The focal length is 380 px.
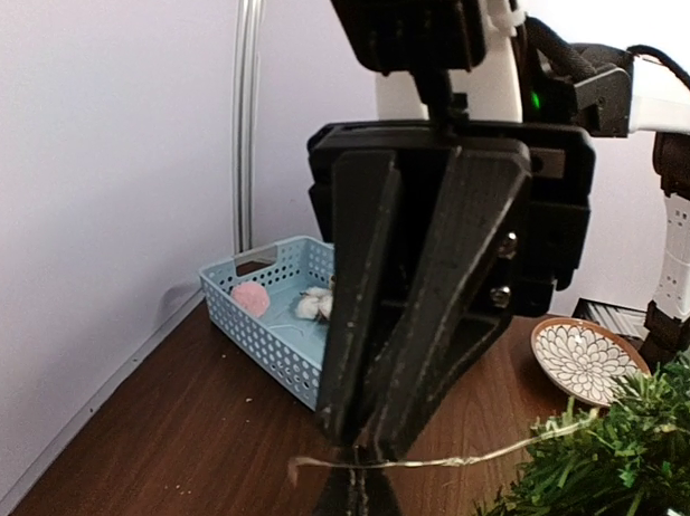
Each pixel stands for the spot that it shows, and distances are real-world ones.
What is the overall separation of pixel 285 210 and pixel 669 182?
0.643 m

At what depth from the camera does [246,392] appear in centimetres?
41.5

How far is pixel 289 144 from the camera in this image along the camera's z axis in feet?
2.238

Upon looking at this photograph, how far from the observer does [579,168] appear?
99 mm

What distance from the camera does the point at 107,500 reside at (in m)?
0.255

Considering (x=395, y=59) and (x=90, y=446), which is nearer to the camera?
(x=395, y=59)

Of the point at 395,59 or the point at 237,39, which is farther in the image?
the point at 237,39

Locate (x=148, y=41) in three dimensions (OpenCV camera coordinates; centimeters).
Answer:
(-25.7, -28.2, 39.0)

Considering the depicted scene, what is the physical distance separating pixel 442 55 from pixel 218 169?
62.0 centimetres

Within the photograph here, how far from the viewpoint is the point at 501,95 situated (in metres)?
0.104

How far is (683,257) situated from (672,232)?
35 millimetres

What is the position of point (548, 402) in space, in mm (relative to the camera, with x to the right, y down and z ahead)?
(269, 190, 422)

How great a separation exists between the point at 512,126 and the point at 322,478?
34.2cm

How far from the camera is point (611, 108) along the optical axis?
161mm

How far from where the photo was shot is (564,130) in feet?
0.323

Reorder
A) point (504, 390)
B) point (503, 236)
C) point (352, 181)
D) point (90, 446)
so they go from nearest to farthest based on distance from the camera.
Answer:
point (503, 236) < point (352, 181) < point (90, 446) < point (504, 390)

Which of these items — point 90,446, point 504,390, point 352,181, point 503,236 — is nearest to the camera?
point 503,236

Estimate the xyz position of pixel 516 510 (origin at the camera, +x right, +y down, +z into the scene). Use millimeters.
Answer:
(68, 101, 116)

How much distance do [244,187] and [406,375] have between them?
0.690 meters

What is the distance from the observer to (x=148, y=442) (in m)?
0.326

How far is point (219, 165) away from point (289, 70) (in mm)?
214

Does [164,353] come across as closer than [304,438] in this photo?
No

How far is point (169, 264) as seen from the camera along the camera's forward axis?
0.536 meters
